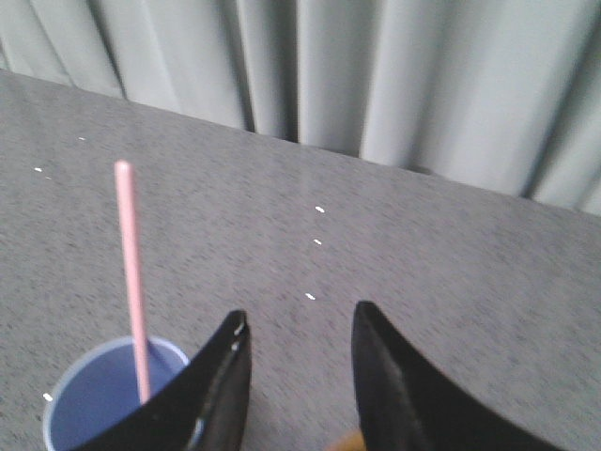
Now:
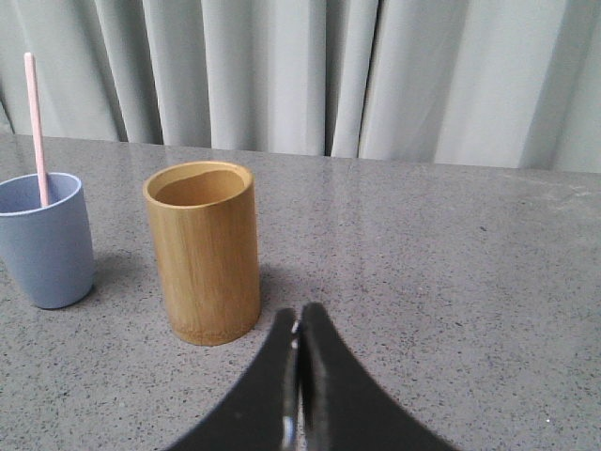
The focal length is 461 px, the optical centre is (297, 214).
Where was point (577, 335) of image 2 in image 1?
out of view
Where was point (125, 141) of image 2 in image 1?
[252, 130]
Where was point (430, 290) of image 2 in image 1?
out of view
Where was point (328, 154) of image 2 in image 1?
[532, 194]
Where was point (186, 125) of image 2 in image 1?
[332, 121]
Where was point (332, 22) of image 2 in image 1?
out of view
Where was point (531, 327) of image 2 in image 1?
out of view
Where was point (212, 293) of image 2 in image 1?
out of view
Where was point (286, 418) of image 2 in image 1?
on the gripper
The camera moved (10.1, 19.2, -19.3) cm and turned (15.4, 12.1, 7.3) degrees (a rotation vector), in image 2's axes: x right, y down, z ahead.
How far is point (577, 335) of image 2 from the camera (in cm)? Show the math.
Match in image 1: out of view, so can't triangulate
Estimated depth ≈ 38.3 cm
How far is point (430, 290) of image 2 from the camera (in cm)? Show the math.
Match in image 1: out of view, so can't triangulate
Estimated depth ≈ 43.5 cm
